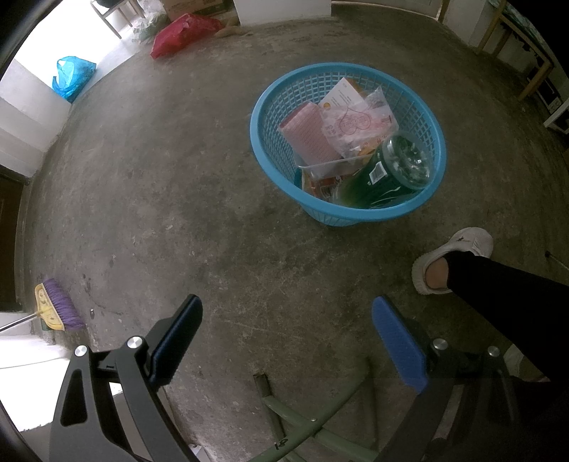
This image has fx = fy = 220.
1. What is the true 3D distance from the surface at (462, 322) to the surface at (131, 215)? Roughly is fine.
roughly 89cm
2. Checking: how far is the surface at (214, 74) from my camera right now? Roughly is fine.
roughly 55cm
3. For the surface at (306, 348) and the surface at (409, 172), which is farther from the camera?
the surface at (306, 348)
4. what is distance of the surface at (462, 322) to the camera
Roughly is fine.
roughly 36cm
5. What's the distance to the surface at (281, 162) from the camera position? Roughly is fine.
roughly 29cm
6. What's the spatial distance between the surface at (214, 74) and the surface at (281, 162)? Roughly is fine.
roughly 57cm
